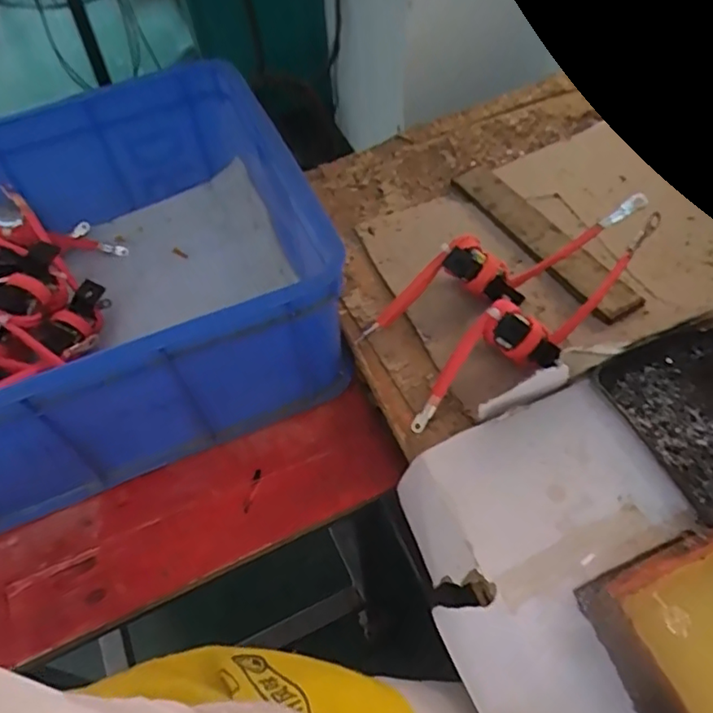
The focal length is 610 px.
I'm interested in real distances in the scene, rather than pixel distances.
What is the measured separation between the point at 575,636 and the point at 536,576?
0.170 ft

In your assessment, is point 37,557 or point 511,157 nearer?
point 37,557

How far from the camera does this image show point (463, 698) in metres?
0.511

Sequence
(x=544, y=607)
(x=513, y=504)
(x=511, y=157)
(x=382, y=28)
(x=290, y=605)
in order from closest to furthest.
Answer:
1. (x=544, y=607)
2. (x=513, y=504)
3. (x=511, y=157)
4. (x=290, y=605)
5. (x=382, y=28)

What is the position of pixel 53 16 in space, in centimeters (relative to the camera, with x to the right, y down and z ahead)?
(-71.1, -79.6, 141.8)

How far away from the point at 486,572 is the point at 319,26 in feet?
6.284

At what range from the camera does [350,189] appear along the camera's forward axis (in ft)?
2.710

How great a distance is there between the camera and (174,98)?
73.4 cm

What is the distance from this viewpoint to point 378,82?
1.661 metres

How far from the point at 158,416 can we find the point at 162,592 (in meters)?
0.173

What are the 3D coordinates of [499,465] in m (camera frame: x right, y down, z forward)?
(0.133, 0.102, 0.564)

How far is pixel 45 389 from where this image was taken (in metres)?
0.502

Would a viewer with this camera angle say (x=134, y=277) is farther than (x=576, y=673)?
Yes

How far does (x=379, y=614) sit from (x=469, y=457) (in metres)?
0.682

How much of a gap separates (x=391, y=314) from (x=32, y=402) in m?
0.364

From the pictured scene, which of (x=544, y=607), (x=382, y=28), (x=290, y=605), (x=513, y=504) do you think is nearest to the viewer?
(x=544, y=607)

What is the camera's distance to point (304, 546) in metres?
0.965

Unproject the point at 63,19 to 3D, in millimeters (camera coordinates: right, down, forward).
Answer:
(-698, -803, 1444)

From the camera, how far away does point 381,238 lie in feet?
2.557

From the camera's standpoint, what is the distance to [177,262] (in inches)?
32.85

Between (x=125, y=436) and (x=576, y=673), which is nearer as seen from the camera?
(x=576, y=673)

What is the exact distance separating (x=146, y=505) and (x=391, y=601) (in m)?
0.637

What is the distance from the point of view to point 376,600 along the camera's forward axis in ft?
3.709
